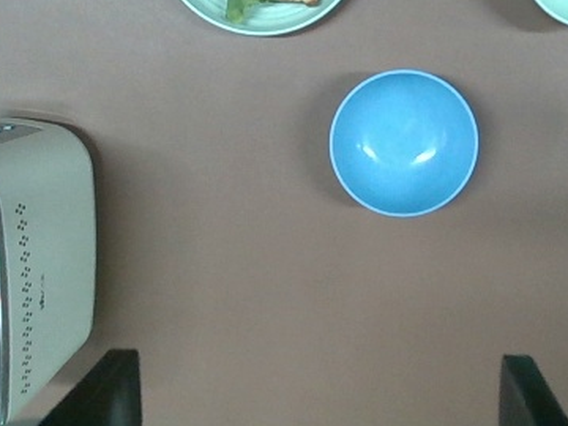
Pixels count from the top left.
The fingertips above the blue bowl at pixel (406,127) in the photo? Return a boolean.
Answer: False.
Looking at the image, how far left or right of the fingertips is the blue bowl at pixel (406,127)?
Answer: 5.5 cm to the right, roughly.
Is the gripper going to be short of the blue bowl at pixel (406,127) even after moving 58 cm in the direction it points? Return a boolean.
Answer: false
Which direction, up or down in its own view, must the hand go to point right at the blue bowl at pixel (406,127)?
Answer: Up from the camera's view.
